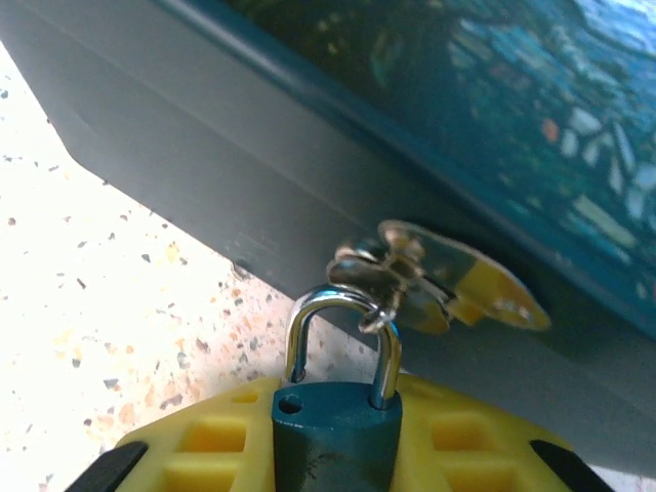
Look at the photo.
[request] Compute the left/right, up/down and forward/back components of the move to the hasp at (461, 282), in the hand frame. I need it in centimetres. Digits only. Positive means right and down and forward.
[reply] (+1.5, -4.6, -2.5)
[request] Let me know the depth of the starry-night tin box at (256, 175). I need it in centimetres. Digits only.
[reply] 5.8
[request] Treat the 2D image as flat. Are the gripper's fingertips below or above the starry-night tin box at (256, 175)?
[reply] below
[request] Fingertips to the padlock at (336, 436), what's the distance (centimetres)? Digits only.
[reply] 2.4
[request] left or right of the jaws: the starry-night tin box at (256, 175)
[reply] left
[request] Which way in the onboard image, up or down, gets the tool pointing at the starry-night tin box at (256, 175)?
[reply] up
